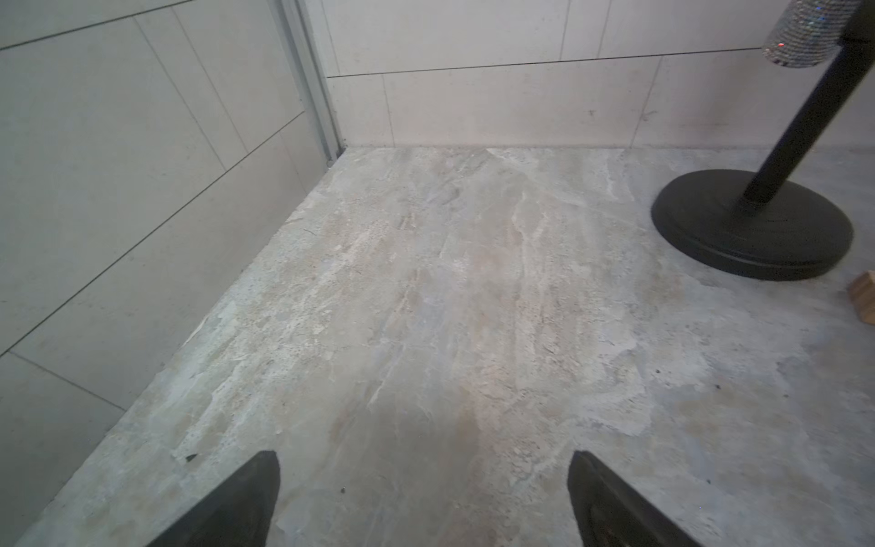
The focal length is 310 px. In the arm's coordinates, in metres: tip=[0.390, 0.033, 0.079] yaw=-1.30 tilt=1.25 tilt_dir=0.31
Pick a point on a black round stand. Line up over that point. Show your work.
Black round stand: pixel (761, 232)
Going straight down, the gripper lands at: (442, 511)
Offset right in the image ≈ 0.234 m
Offset up in the image ≈ 0.146 m
Image right, in the arm's axes = (cos(yaw), sin(yaw)) = (cos(-1.30), sin(-1.30)) = (0.267, -0.964)
Image up, in the arm's axes = (-sin(yaw), cos(yaw)) = (0.964, 0.267)
Move = offset right × image right + offset up × image up = 0.234 × (0.267, -0.964) + 0.146 × (0.964, 0.267) = (0.203, -0.187) m
New position = tip + move = (0.390, 0.033) + (0.203, -0.187) = (0.593, -0.154) m
Length of the move = √(0.203² + (-0.187)²) = 0.276 m
Lined up to begin with (within 0.02 m)? 0.276 ≥ 0.02, so no
